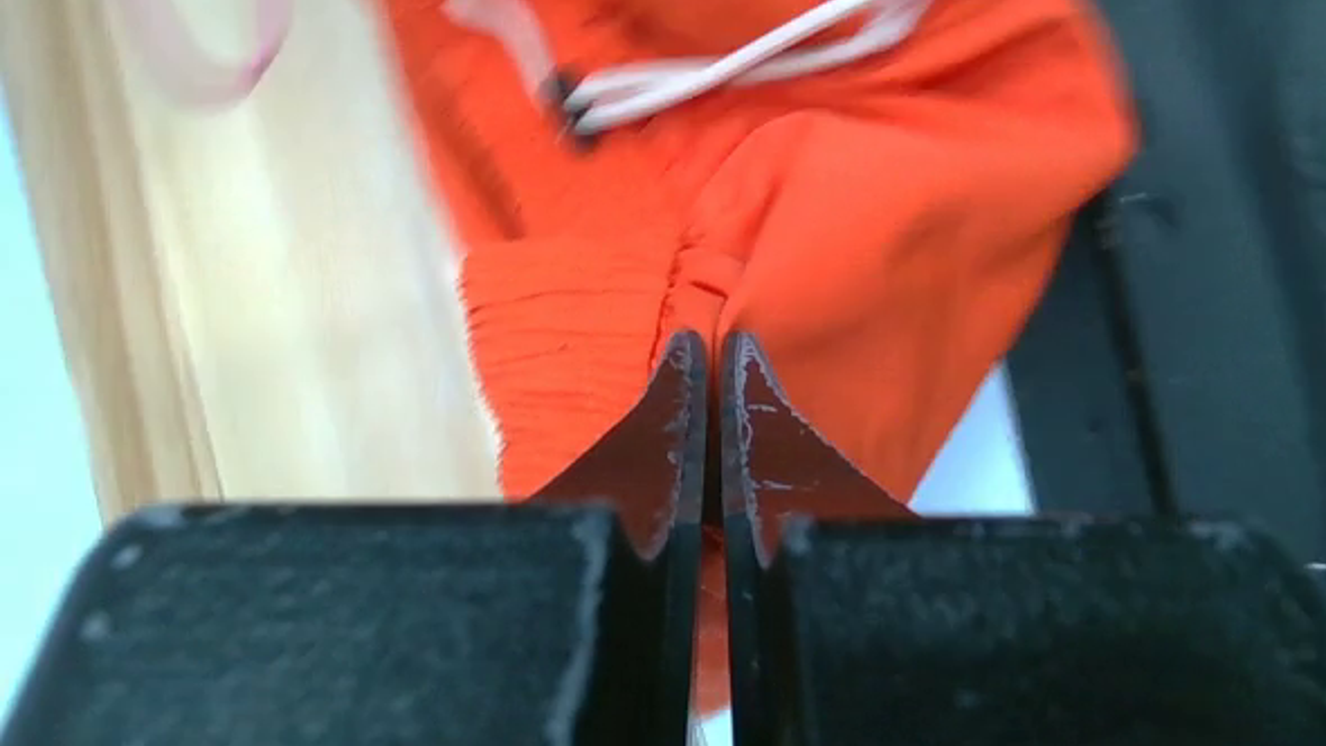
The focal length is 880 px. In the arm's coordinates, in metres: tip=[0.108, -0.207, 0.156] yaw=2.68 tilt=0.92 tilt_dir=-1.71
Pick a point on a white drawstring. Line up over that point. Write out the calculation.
White drawstring: at (612, 97)
Going straight down, the gripper lands at: (900, 289)
Error right in the image ≈ -0.071 m
Error up in the image ≈ 0.060 m
Image right, in the arm's axes = (cos(yaw), sin(yaw)) = (cos(2.68), sin(2.68)) = (-0.895, 0.445)
Image up, in the arm's axes = (-sin(yaw), cos(yaw)) = (-0.445, -0.895)
Move = error right × image right + error up × image up = -0.071 × (-0.895, 0.445) + 0.060 × (-0.445, -0.895) = (0.037, -0.085) m
Goal = tip + move = (0.108, -0.207) + (0.037, -0.085) = (0.145, -0.292) m
Length of the move = √(0.037² + (-0.085)²) = 0.093 m
Lined up to begin with (within 0.02 m)? 0.093 ≥ 0.02, so no
